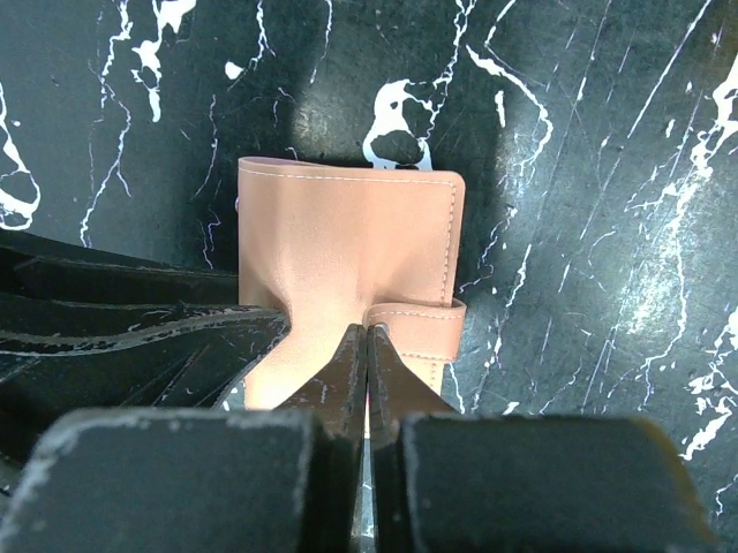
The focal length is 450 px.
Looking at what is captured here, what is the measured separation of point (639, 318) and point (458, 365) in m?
0.068

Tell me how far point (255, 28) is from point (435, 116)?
66 millimetres

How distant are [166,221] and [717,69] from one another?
0.192m

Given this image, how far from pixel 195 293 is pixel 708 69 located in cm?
17.7

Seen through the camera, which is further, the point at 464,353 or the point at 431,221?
the point at 464,353

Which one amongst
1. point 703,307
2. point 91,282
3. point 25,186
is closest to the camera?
point 91,282

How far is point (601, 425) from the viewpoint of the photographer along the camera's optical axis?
34 mm

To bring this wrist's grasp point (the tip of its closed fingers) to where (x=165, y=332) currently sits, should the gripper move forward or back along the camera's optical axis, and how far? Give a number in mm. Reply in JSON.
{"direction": "back", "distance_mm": 30}

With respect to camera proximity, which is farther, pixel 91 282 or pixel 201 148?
pixel 201 148

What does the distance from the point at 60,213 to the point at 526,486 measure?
0.210m

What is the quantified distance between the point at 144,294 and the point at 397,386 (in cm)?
9.6

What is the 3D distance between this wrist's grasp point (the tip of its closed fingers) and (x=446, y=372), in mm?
48

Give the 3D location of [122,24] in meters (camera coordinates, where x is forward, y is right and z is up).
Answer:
(0.153, -0.086, 0.088)

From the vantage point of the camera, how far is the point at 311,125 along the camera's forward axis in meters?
0.155

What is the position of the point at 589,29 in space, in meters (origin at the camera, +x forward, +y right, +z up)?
(0.133, 0.064, 0.075)

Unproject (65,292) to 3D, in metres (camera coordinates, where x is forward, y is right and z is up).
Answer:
(0.127, -0.087, -0.003)

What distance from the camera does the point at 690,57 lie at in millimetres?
132

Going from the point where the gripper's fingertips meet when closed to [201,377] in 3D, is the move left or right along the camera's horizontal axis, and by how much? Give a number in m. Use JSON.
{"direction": "left", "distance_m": 0.052}

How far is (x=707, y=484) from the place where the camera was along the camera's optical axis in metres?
0.181

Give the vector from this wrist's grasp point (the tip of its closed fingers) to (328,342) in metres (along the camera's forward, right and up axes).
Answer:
(0.017, -0.015, -0.003)

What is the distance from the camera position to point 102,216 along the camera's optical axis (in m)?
0.180

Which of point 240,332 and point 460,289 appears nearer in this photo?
point 240,332

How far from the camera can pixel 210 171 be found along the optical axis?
16.7cm

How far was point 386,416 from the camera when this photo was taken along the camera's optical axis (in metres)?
0.077

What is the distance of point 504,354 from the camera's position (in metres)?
0.174

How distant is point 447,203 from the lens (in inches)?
5.67

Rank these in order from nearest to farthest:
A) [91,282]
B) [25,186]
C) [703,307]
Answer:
[91,282] → [703,307] → [25,186]
